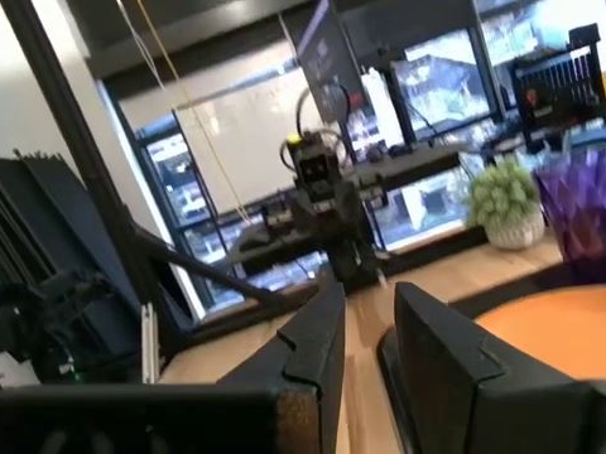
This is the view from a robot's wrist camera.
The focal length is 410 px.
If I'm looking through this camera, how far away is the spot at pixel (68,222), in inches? Estimated at 115 in.
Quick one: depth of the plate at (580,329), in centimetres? Depth: 39 cm.
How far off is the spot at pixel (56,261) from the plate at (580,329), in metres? Roughly 2.90 m in a straight line.
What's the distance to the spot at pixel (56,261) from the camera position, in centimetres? Close to 266 cm.
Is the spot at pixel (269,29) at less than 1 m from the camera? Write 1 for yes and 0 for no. 0
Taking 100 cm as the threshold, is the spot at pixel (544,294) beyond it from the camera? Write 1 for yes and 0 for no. 0
